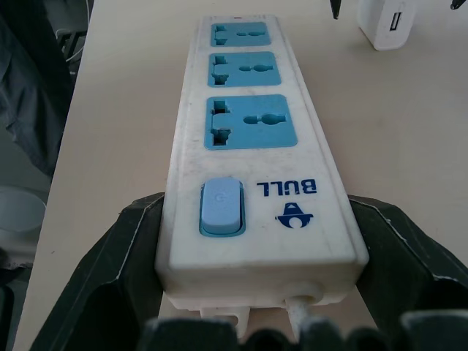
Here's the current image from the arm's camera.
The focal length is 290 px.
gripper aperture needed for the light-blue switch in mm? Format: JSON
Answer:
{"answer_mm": 10}
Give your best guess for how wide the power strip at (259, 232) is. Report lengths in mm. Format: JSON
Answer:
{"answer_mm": 56}
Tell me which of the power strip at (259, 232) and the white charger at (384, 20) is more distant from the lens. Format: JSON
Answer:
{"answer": "white charger"}
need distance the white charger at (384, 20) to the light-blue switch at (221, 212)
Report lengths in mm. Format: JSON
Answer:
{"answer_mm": 185}
